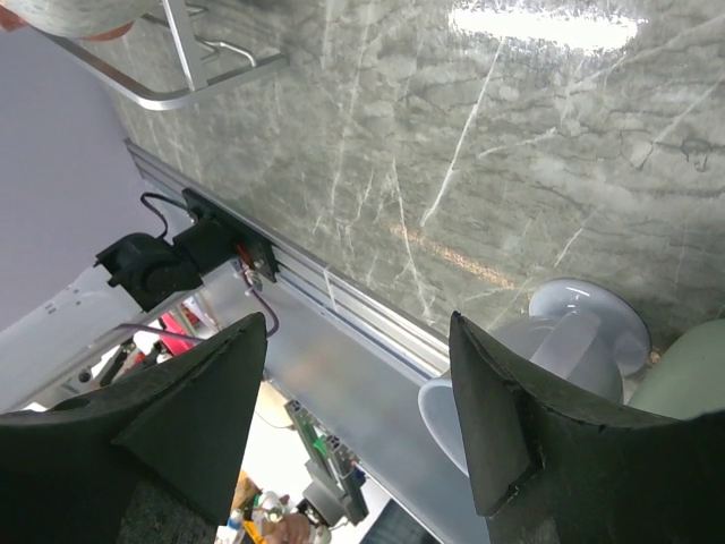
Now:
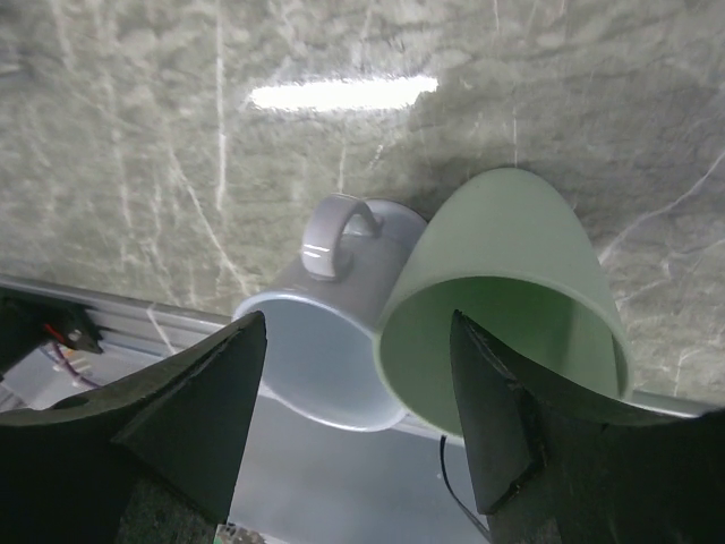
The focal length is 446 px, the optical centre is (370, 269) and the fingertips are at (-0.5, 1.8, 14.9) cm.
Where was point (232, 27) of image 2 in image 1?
[503, 83]
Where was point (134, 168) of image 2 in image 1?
[353, 163]
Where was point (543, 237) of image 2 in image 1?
out of view
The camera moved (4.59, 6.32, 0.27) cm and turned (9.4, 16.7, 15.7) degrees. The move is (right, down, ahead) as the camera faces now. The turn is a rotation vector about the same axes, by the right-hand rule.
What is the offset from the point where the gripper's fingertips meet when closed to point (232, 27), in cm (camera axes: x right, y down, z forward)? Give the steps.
In image 1: (503, 83)
Lens distortion: small
With the camera's turn undone = (503, 83) rotated by (-9.4, -16.7, -15.7) degrees = (326, 158)
Shift in y = 158 - 27 = 131 px
Pixels from centre = 158 - 269 = -111 px
Depth = (focal length × move down - pixels from centre × move ahead) / shift = (446 × 6.32 - (-111) × 0.27) / 131 = (2818.72 - (-29.97)) / 131 = 2848.69 / 131 = 21.7 cm
Right of the camera ≈ -6.8 cm
Down from the camera ≈ -11.9 cm
Offset = (right, down, depth) - fingertips = (-6.8, -11.9, 21.7) - (-0.5, 1.8, 14.9) = (-6.3, -13.7, 6.8) cm
Would the fingertips close on that exact spot? no
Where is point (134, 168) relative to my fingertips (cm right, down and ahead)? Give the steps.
In image 1: (353, 163)
Lens distortion: small
With the camera's turn undone = (353, 163) rotated by (-9.4, -16.7, -15.7) degrees = (201, 261)
Shift in y = 261 - 168 = 93 px
Pixels from centre = 261 - 269 = -8 px
Depth = (focal length × move down - pixels from centre × move ahead) / shift = (446 × 6.32 - (-8) × 0.27) / 93 = (2818.72 - (-2.16)) / 93 = 2820.88 / 93 = 30.3 cm
Right of the camera ≈ -16.2 cm
Down from the camera ≈ -7.0 cm
Offset = (right, down, depth) - fingertips = (-16.2, -7.0, 30.3) - (-0.5, 1.8, 14.9) = (-15.7, -8.8, 15.4) cm
Would the fingertips close on that exact spot? no
